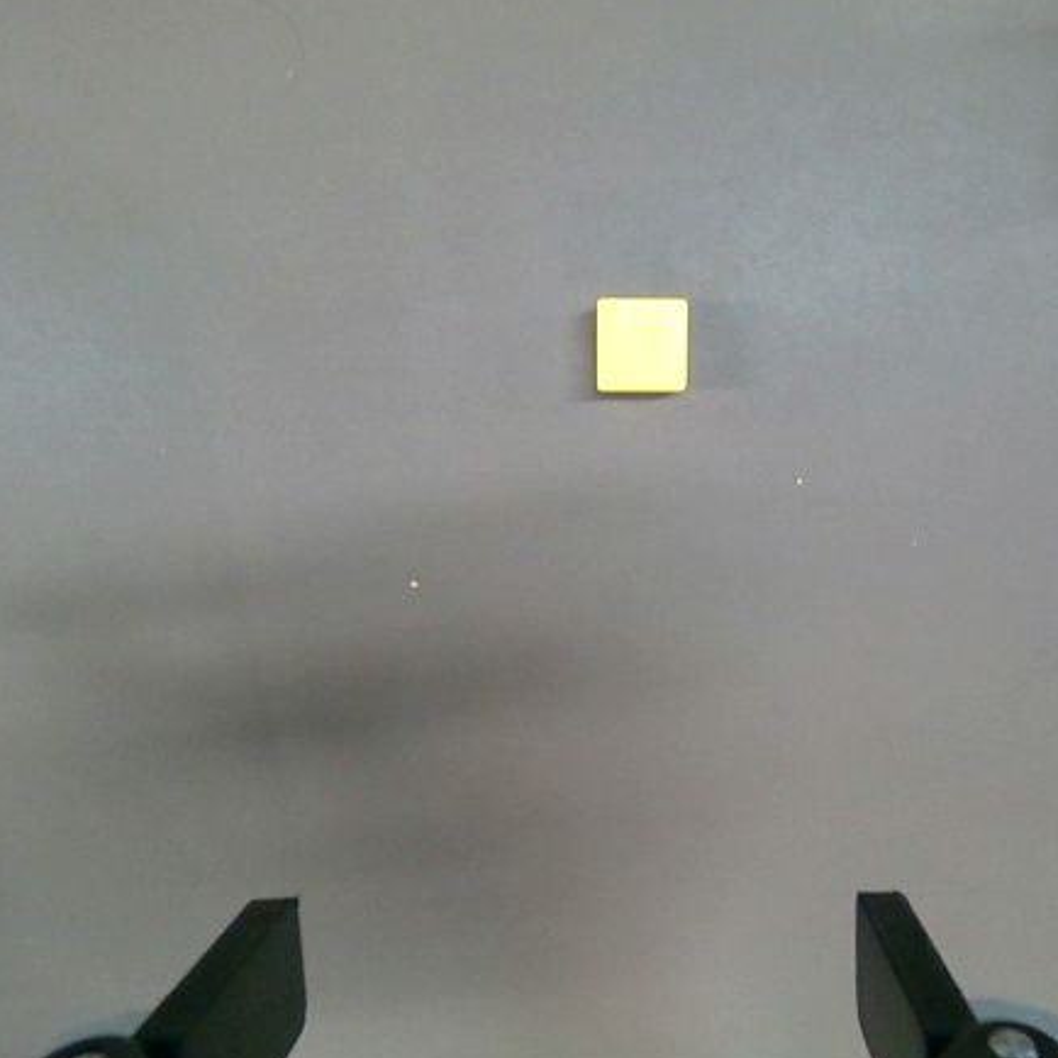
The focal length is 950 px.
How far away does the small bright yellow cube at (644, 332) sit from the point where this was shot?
It's 51.4 cm away.
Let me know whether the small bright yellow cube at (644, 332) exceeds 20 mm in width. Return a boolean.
true
